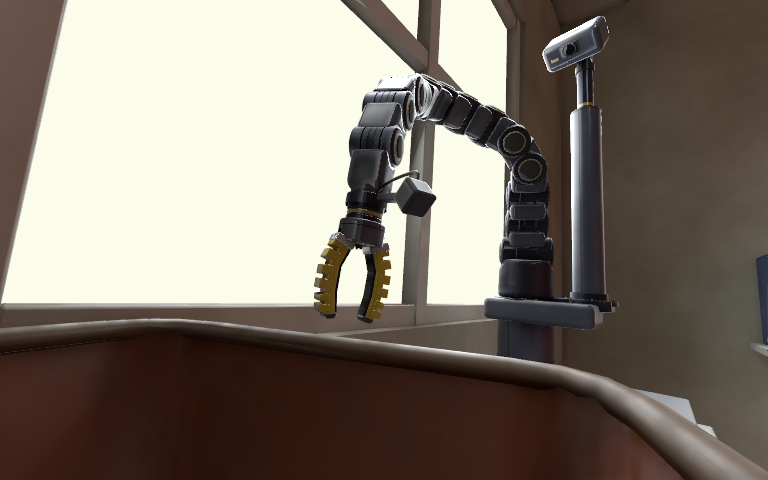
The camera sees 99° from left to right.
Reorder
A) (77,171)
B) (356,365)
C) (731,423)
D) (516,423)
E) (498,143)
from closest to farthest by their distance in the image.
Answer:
(516,423), (356,365), (77,171), (498,143), (731,423)

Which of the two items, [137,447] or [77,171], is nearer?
[137,447]

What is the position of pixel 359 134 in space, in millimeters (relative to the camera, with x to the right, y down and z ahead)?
(-26, -113, 353)

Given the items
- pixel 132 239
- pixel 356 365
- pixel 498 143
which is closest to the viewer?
pixel 356 365

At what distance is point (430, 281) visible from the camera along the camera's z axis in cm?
77.0

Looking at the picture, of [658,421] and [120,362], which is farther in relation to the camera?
[120,362]

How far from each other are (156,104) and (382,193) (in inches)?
10.34

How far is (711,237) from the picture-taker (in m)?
1.282

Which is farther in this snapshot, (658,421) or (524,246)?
(524,246)

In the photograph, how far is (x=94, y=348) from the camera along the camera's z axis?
0.223 meters

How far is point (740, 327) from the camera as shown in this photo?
119.9 centimetres

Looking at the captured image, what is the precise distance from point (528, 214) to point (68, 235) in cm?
63.8

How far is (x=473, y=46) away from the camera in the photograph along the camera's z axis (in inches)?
39.84

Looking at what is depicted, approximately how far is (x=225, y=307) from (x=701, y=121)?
6.096 feet

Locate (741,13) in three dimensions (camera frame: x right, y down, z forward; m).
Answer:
(1.431, -0.906, 1.323)

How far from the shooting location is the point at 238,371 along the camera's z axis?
24.3 cm

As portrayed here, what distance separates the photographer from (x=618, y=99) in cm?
154.8

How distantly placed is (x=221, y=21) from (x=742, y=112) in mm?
1824

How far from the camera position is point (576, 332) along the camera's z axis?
151.6 centimetres

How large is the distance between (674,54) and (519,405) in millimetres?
1949

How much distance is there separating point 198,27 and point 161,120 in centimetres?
12.7

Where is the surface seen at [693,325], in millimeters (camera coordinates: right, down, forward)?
(1196, 330, 1277)

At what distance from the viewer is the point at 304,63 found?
1.664ft
